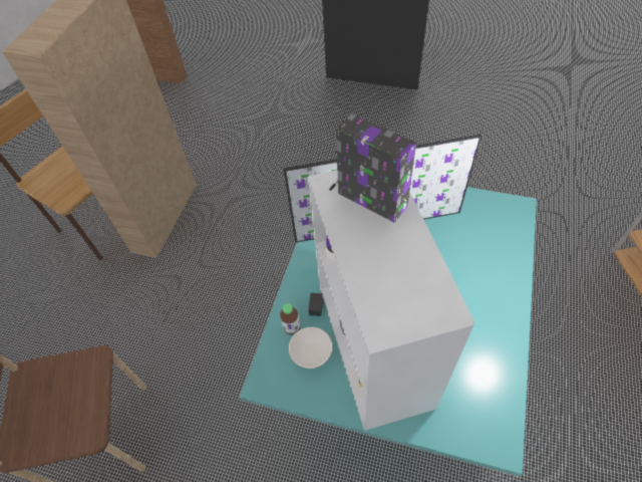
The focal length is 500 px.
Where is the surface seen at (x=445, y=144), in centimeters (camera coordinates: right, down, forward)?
(37.8, -29.3, 151.9)

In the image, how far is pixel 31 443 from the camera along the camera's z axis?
1.909 meters

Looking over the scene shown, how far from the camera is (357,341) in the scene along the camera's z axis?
4.412ft

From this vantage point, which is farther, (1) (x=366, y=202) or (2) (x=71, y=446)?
(2) (x=71, y=446)

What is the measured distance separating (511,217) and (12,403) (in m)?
2.095

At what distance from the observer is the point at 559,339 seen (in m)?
2.520

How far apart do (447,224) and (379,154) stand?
36.72 inches

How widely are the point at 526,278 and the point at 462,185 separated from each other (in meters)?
0.408

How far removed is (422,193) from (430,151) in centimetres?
19.6

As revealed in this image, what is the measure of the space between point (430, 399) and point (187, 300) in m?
1.708

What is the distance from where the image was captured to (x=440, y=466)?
7.257 ft

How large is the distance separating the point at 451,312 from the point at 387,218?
0.921 ft

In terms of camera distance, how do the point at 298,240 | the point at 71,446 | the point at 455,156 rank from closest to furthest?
1. the point at 455,156
2. the point at 298,240
3. the point at 71,446

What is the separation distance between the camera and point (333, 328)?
167.8cm

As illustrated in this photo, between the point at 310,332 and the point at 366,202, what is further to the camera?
the point at 310,332

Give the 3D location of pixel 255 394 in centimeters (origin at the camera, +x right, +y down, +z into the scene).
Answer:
(-20.7, 48.1, 157.9)

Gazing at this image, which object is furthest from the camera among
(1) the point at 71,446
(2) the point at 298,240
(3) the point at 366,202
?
(1) the point at 71,446

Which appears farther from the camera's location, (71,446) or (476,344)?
(71,446)

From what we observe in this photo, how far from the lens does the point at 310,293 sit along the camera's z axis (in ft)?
5.674

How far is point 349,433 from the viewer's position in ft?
7.589

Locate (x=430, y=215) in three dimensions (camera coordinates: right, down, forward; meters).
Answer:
(0.394, -0.092, 1.802)

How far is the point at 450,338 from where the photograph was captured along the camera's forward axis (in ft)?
3.543

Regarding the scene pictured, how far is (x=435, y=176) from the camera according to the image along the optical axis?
163.2 cm
